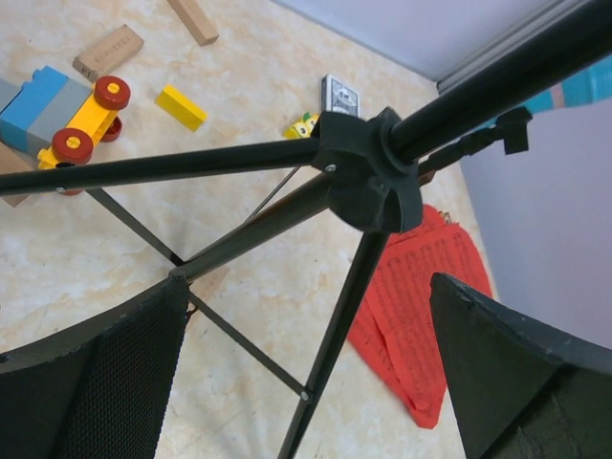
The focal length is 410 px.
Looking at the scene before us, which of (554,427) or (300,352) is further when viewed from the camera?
(300,352)

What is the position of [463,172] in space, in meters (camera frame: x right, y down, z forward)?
(0.342, -0.124, 0.893)

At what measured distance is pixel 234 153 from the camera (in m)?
0.20

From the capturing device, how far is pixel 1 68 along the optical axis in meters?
0.35

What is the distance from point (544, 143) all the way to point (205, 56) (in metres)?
0.64

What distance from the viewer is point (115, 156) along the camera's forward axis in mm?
385

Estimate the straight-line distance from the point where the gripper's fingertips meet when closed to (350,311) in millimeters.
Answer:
91

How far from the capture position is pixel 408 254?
612 millimetres

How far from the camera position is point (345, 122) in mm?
184

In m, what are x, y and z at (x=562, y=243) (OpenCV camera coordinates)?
(0.465, 0.025, 0.738)

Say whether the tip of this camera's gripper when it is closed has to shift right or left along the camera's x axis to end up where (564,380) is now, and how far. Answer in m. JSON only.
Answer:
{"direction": "right", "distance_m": 0.043}

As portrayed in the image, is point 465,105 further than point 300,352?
No

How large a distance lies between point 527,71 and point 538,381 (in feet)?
0.37

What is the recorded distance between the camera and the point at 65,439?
0.242 feet

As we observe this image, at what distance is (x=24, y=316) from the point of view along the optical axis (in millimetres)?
301

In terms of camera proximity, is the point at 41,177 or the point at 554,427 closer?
the point at 554,427

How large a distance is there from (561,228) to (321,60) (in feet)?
1.71

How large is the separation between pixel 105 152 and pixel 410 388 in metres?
0.45

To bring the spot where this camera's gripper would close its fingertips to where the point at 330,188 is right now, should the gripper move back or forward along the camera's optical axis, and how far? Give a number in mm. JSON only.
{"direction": "forward", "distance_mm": 42}

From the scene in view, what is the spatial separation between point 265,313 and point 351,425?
161 millimetres

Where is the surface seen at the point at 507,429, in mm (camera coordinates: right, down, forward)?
(44, 44, 90)

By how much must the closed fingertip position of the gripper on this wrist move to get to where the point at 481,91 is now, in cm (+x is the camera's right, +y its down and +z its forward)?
(6.5, -7.1, 0.5)

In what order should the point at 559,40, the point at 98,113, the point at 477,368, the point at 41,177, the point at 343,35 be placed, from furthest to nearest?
the point at 343,35 > the point at 98,113 > the point at 41,177 > the point at 559,40 > the point at 477,368

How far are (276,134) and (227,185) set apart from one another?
115 millimetres

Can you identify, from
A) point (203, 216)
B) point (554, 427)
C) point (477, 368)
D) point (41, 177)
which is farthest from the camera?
point (203, 216)

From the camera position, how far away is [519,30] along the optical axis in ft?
2.61

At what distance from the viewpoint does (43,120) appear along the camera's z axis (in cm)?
31.4
